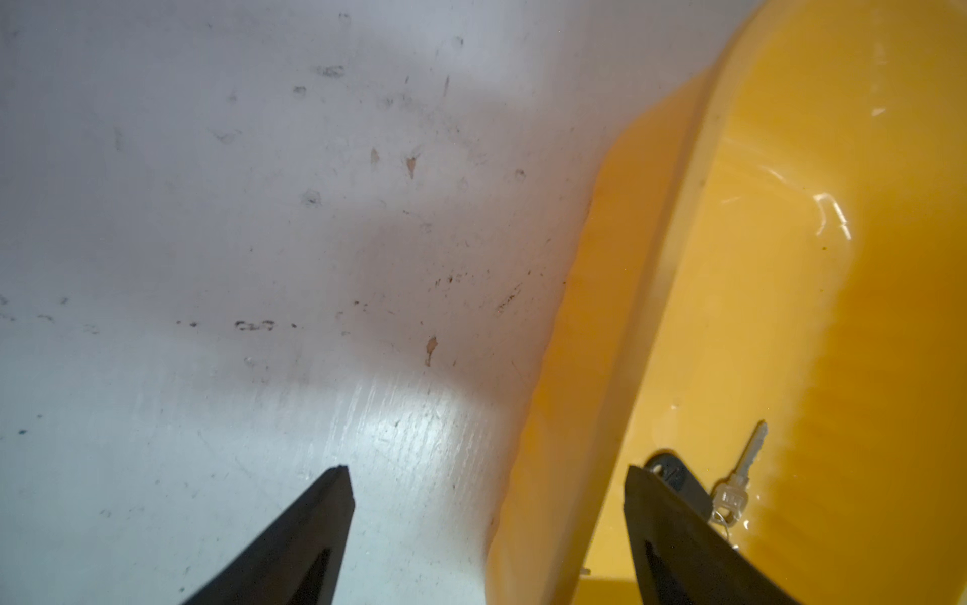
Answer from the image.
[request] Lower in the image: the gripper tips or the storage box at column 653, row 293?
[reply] the gripper tips
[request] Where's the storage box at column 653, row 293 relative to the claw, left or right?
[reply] right
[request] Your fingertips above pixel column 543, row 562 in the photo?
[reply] yes
